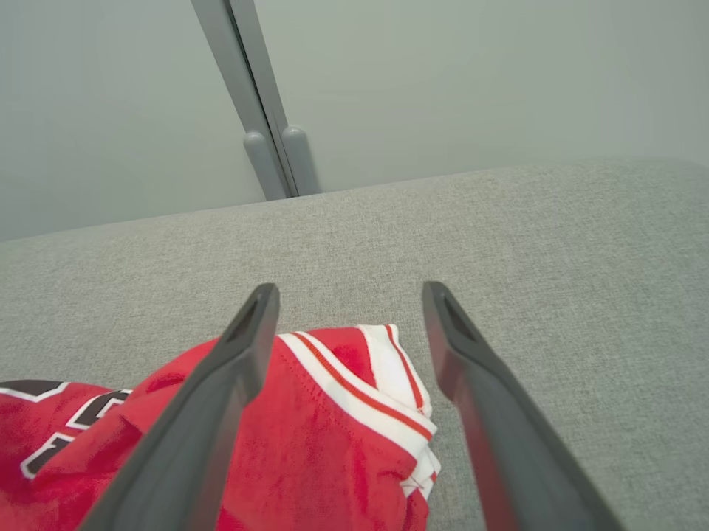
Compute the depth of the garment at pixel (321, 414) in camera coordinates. 0.149 m.
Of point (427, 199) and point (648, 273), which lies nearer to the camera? Point (648, 273).
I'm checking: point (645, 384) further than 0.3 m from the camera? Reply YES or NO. NO.
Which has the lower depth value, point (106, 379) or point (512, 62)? Point (106, 379).
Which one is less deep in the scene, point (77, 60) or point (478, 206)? Point (478, 206).
